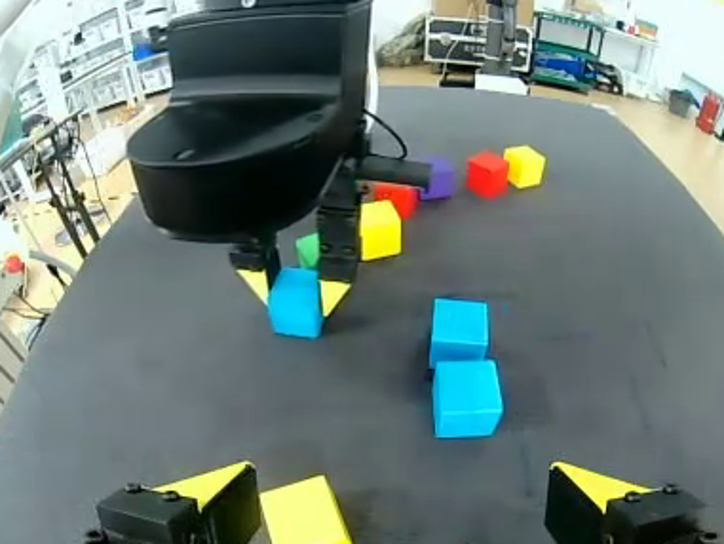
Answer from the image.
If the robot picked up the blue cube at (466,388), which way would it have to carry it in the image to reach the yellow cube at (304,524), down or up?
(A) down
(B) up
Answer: A
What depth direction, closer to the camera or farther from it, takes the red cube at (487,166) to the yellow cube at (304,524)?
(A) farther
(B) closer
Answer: B
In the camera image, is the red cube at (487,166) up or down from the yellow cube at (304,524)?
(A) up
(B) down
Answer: A
